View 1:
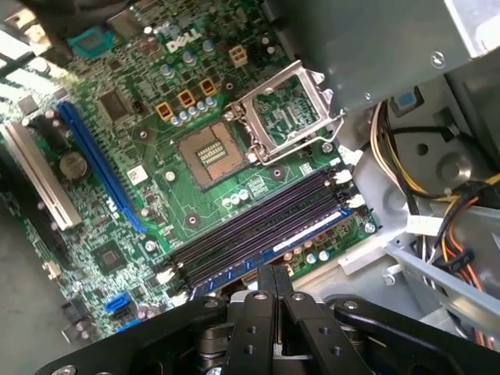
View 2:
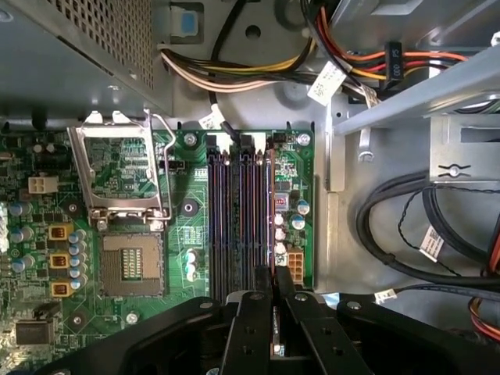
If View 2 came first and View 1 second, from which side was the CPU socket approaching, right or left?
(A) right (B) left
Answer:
B
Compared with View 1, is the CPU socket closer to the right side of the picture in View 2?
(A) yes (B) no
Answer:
B
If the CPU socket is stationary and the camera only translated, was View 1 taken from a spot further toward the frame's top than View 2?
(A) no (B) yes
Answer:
A
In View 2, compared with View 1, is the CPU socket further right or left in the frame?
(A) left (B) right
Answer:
A
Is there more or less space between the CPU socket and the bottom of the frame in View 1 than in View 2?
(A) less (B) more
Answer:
B
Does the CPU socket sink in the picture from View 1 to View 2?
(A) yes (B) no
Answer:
A
